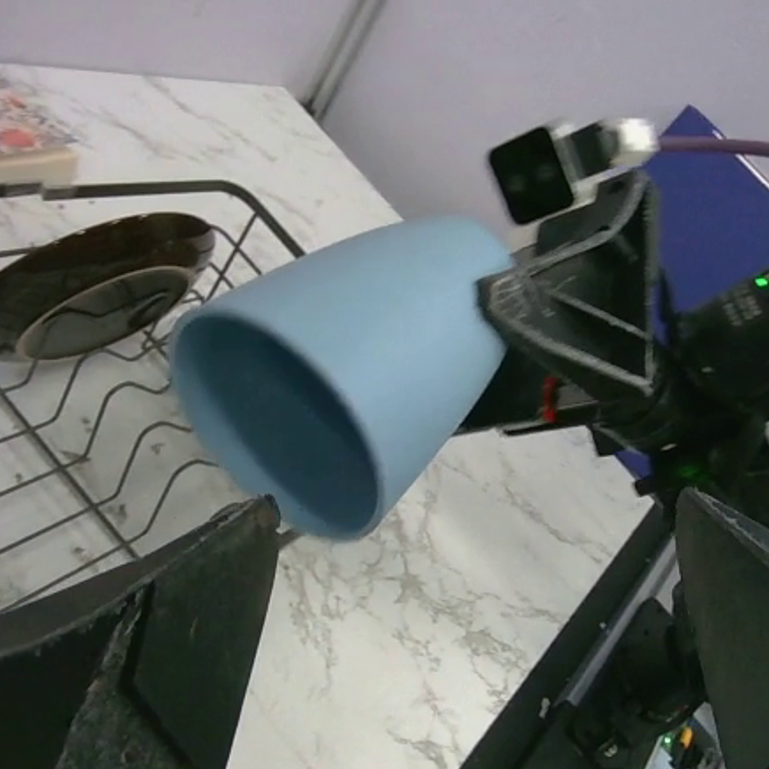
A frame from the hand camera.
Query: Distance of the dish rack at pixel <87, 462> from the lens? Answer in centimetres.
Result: 43.8 centimetres, roughly.
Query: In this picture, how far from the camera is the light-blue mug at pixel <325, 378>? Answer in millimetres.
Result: The light-blue mug at pixel <325, 378> sits about 167 millimetres away.
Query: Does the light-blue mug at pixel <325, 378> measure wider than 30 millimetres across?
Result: Yep.
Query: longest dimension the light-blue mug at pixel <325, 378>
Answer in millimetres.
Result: I'd say 109 millimetres.
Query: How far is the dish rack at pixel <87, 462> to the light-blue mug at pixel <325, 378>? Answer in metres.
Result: approx 0.348 metres
